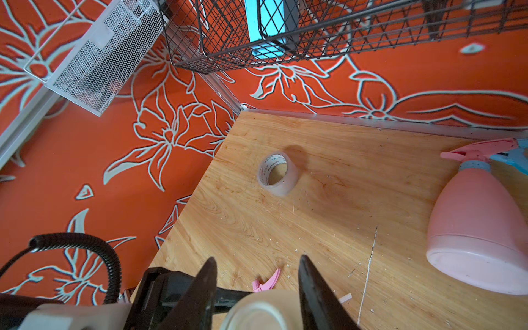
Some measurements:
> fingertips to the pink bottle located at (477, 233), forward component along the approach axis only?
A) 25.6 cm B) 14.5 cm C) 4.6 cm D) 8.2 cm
D
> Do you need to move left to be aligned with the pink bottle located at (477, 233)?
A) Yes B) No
B
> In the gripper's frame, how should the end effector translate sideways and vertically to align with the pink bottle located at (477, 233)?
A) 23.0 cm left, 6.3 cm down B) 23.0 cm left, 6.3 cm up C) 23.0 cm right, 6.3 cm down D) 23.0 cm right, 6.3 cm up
C
